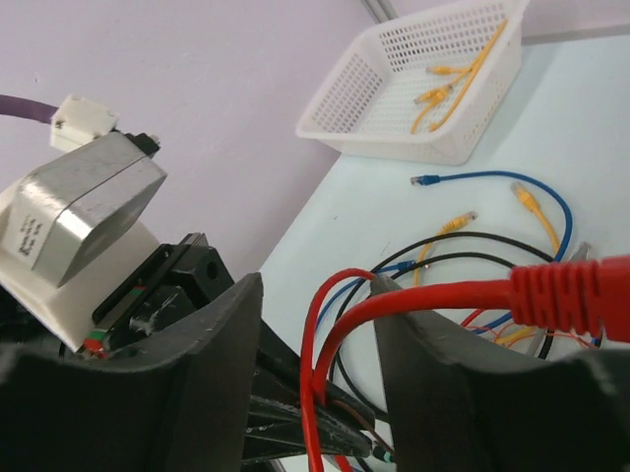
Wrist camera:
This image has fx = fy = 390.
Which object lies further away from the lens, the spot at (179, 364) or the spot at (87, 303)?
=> The spot at (87, 303).
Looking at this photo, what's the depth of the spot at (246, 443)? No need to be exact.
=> 184 mm.
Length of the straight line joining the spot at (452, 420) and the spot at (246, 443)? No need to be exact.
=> 153 mm.
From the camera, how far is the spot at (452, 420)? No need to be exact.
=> 60 mm.
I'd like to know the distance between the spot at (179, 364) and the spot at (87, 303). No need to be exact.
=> 99 mm.
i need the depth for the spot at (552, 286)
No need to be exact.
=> 75 mm.
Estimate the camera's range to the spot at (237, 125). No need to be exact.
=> 693 mm.
